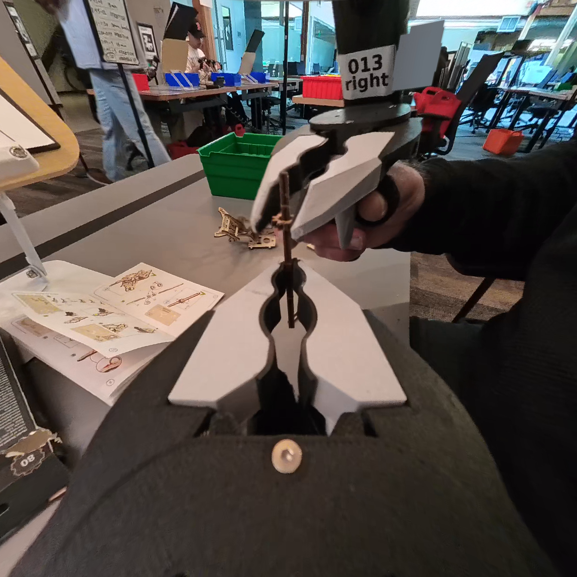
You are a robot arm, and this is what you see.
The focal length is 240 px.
How long would a straight line from the open instruction booklet @ (124, 309) to the built wooden sub-assembly @ (243, 230) be, in centimetres?
Answer:
approximately 22.2cm
Roughly how far is the person @ (118, 109) from the thin dark wooden rod @ (289, 299) in the actual scene, in centimetres?
Answer:
approximately 246.2cm
Does the camera see the green bin @ (237, 165) from a shorter distance than the open instruction booklet @ (124, 309)? Reply YES or NO.
Answer:
NO
